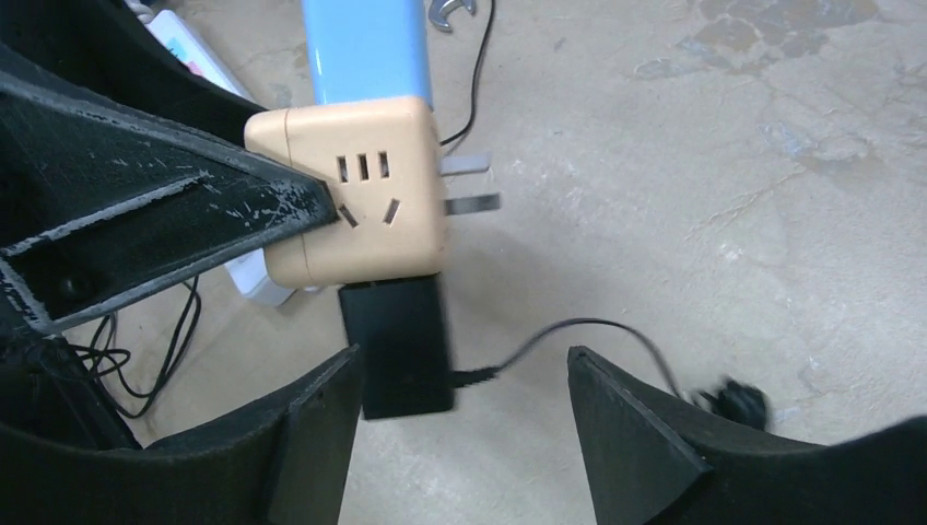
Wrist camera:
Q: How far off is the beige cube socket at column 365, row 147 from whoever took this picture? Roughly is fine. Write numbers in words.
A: Fourteen centimetres
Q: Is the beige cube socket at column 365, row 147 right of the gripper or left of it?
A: Left
